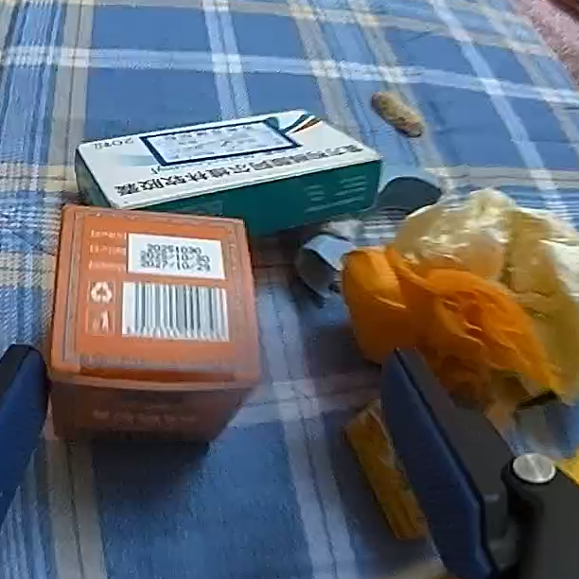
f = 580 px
**Question:** How wide does the orange box at (151,330) measure in inches?
**Answer:** roughly 1.7 inches

**Question:** Who is nearer to the camera, the teal-and-white box at (283,168) or the orange box at (151,330)?
**Answer:** the orange box

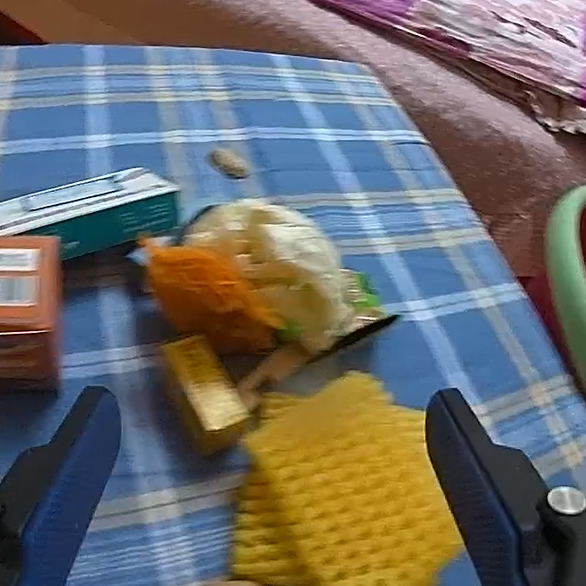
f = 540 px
**Question:** How wide does the small yellow box at (215,413) measure in inches?
**Answer:** roughly 0.9 inches

**Question:** Who is nearer to the camera, the teal-and-white box at (117,208) or the small yellow box at (215,413)?
**Answer:** the small yellow box

